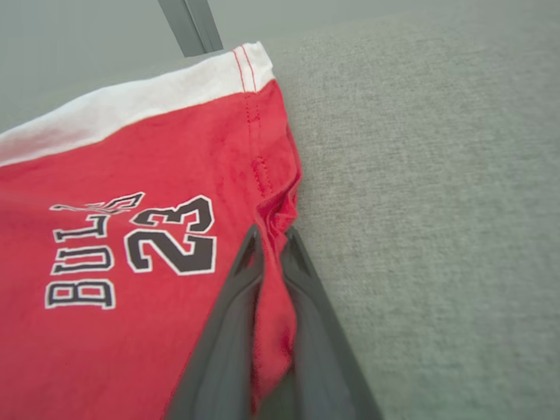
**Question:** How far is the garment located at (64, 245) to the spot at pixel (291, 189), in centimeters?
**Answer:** 8.6

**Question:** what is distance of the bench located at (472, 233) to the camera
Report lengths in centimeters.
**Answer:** 9.3

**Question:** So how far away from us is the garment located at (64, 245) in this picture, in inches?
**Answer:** 4.0

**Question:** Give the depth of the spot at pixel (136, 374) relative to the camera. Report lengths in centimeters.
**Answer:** 7.6

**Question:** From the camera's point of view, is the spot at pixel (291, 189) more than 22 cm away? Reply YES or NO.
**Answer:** NO

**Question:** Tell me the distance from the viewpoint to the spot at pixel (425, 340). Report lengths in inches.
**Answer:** 3.1

